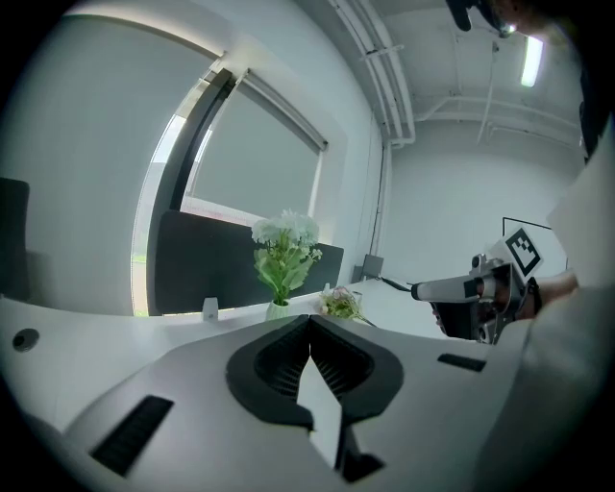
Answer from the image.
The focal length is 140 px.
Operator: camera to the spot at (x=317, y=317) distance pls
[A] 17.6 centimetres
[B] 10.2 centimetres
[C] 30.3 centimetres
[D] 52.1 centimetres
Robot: B
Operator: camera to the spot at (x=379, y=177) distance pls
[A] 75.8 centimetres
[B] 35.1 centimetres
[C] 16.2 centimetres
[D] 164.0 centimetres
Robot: D
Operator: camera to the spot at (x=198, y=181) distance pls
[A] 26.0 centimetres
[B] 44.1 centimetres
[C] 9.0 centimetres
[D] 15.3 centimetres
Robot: B
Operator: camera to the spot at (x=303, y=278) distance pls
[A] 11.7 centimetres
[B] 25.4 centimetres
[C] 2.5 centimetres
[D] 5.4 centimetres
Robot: B
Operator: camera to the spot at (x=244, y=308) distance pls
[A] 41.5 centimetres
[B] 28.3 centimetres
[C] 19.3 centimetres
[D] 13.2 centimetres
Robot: A
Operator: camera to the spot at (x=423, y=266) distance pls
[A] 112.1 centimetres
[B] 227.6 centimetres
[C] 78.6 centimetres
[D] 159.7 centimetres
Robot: D
